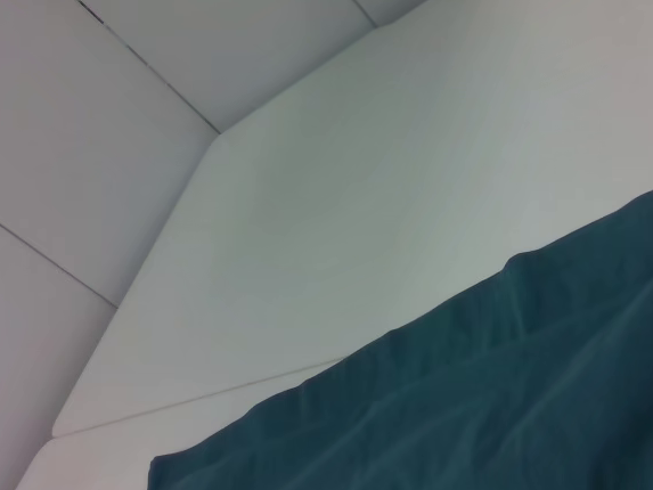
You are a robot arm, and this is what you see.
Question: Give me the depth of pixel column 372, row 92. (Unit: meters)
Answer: 0.850 m

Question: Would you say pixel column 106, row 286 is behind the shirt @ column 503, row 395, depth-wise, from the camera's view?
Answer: Yep

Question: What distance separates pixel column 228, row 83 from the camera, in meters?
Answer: 1.156 m

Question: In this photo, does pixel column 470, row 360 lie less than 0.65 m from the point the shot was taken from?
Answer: Yep

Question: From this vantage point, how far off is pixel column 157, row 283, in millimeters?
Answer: 970 mm

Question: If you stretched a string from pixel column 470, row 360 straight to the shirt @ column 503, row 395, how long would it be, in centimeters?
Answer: 4.2 cm

